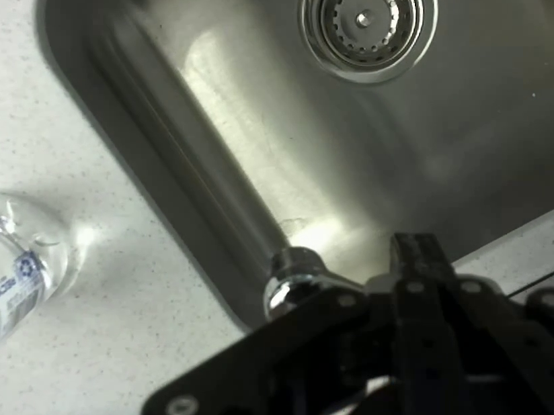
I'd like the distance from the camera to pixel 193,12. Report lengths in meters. Somewhere near 0.406 m.
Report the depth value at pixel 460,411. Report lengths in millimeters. Depth: 75 mm.
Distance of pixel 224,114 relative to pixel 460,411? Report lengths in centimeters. Somewhere around 37.6 cm.
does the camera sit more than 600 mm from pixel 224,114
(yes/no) no
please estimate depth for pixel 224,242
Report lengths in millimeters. Depth: 427 mm.
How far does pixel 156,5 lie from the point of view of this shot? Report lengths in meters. That's 0.398 m.
